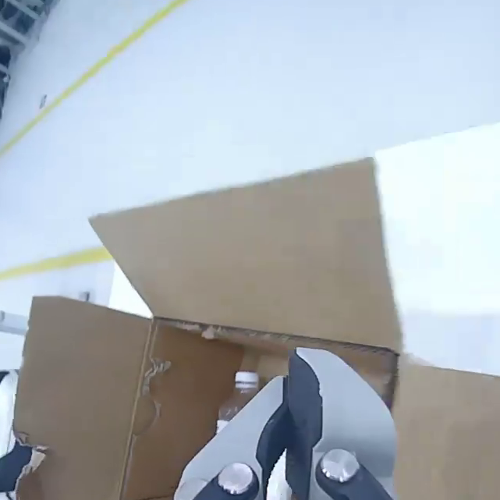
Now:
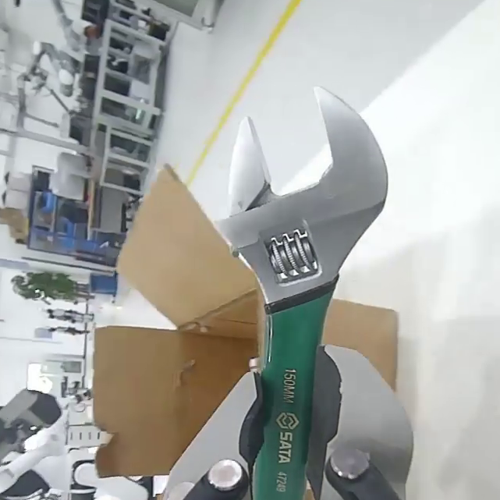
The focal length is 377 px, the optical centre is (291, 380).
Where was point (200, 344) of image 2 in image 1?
[179, 340]
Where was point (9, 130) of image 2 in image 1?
out of view
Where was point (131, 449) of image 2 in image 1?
[65, 467]
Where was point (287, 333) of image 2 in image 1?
moved
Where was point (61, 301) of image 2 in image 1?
out of view
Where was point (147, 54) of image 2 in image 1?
out of view
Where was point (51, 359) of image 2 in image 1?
out of view
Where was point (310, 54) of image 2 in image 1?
[280, 1]
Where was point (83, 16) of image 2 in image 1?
out of view
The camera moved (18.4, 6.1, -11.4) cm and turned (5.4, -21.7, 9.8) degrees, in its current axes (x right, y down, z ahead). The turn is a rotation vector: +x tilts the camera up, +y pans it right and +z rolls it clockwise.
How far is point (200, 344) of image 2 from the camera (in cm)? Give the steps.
Match in image 1: (179, 340)
Lens distortion: small
With the camera's turn undone = (179, 340) rotated by (-5.4, 21.7, -9.8) degrees = (323, 384)
Shift in x = 323 − 200 = 123 px
Pixels from centre = 323 − 291 = 32 px
Depth = (focal length × move right − pixels from centre × move ahead) ÷ shift = (377 × 18.4 − 32 × (-11.4)) ÷ 123 = (6936.8 − (-364.8)) ÷ 123 = 7301.6 ÷ 123 = 59.4 cm
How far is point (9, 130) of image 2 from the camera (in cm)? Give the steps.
Match in image 1: out of view, so can't triangulate
Estimated depth ≈ 471.9 cm
